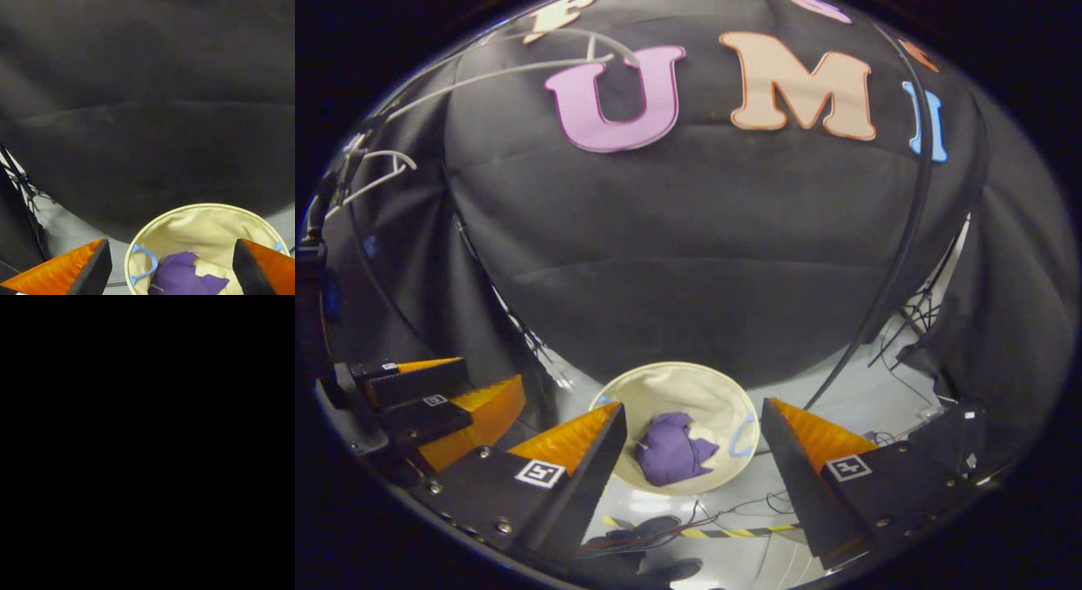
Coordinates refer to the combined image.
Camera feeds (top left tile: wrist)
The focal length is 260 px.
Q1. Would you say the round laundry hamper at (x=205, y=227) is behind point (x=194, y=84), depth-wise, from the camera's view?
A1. yes

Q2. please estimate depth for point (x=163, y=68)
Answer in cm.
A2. 48.7

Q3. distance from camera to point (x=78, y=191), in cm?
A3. 74.7

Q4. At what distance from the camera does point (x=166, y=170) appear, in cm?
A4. 68.1

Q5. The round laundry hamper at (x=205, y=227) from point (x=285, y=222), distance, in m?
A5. 0.598

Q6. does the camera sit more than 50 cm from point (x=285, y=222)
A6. yes

